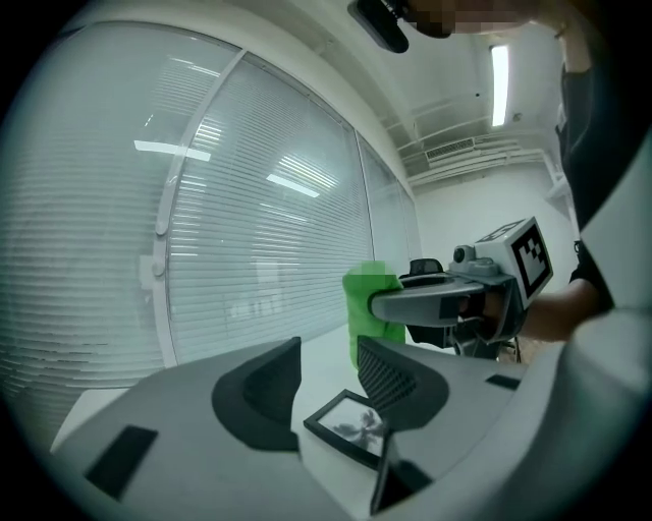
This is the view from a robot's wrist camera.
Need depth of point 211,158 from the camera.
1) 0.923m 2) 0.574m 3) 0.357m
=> 3
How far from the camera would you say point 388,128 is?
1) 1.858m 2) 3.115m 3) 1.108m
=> 1
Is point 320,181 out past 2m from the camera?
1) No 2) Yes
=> 1
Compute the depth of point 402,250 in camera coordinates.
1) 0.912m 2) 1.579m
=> 2
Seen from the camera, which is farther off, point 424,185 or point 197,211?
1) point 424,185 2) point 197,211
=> 1
